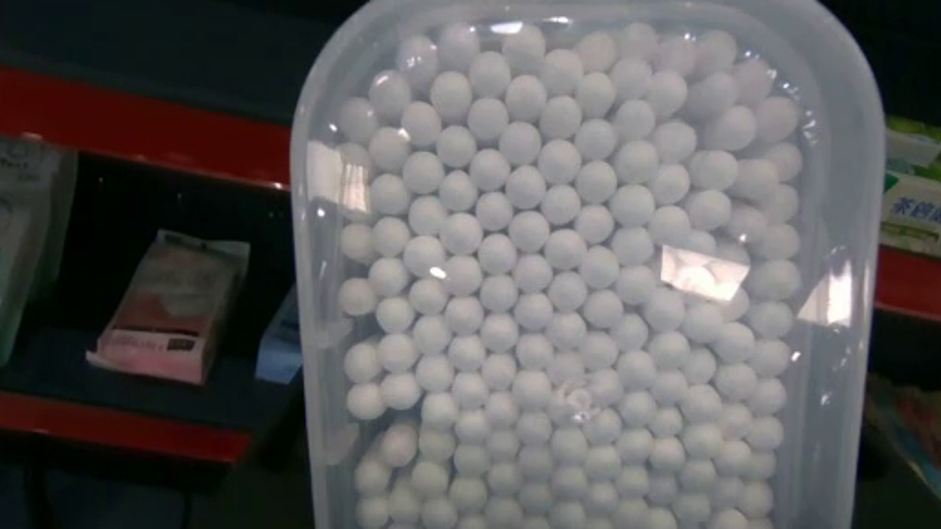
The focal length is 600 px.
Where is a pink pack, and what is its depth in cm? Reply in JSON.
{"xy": [158, 341], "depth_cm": 67.3}
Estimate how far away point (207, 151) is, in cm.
35.3
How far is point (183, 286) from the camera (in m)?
0.730
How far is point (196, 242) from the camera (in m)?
0.786
